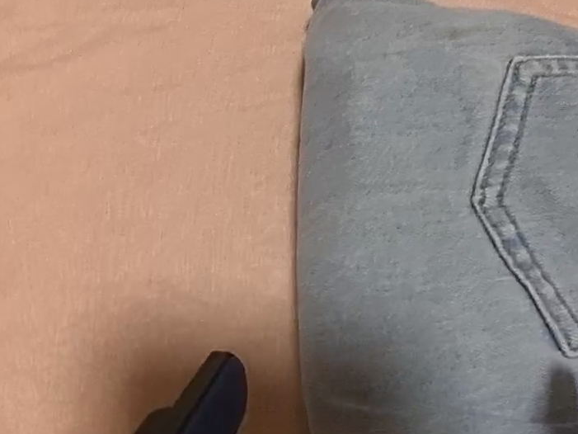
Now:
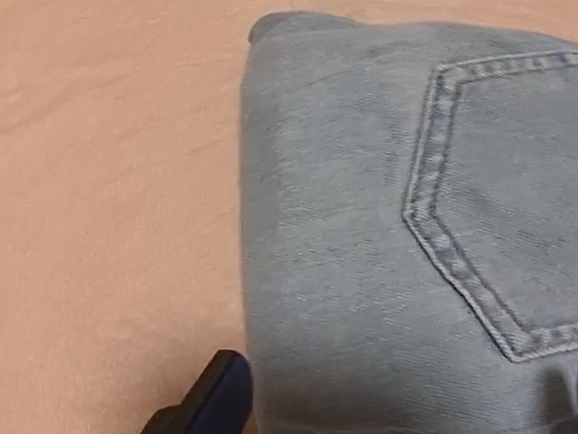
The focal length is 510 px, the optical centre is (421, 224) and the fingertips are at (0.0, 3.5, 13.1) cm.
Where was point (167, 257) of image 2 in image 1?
[206, 217]
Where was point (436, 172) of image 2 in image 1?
[506, 161]
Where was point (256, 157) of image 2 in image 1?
[321, 122]
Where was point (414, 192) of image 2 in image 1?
[484, 178]
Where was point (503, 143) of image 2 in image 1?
[571, 141]
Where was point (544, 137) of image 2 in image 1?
out of view
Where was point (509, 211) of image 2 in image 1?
[573, 208]
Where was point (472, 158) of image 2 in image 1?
[541, 151]
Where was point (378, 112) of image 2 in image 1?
[455, 94]
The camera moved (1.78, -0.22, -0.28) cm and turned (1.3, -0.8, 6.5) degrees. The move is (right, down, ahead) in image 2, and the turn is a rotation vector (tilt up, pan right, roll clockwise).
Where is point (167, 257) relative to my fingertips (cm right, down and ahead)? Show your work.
Same point in image 1: (206, 217)
Lens distortion: too large to triangulate
Depth by eye ≈ 14.2 cm
Right of the camera ≈ -7.8 cm
Down from the camera ≈ 1.0 cm
From the fingertips = (right, down, depth) − fingertips = (-7.8, 1.0, 14.2) − (0.0, 3.5, 13.1) = (-7.8, -2.5, 1.1) cm
Between the fingers? no
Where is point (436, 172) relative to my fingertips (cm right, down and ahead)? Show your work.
Same point in image 1: (506, 161)
Lens distortion: small
Corrected for the turn = (506, 161) rotated by (-1.3, 0.8, -6.5) degrees = (506, 163)
Shift in x = 506 − 436 = 70 px
Pixels from centre = 506 − 421 = 85 px
Depth = (focal length × move right − pixels from centre × move ahead) / shift = (510 × 1.78 − 85 × (-0.28)) / 70 = (907.8 − (-23.8)) / 70 = 931.6 / 70 = 13.3 cm
Right of the camera = (x − centre x) × depth / focal length = (436 − 421) × 13.3 / 510 = 0.4 cm
Down from the camera = (y − centre y) × depth / focal length = (172 − 224) × 13.3 / 510 = -1.4 cm
From the fingertips = (right, down, depth) − fingertips = (0.4, -1.4, 13.3) − (0.0, 3.5, 13.1) = (0.4, -4.9, 0.2) cm
Between the fingers? no
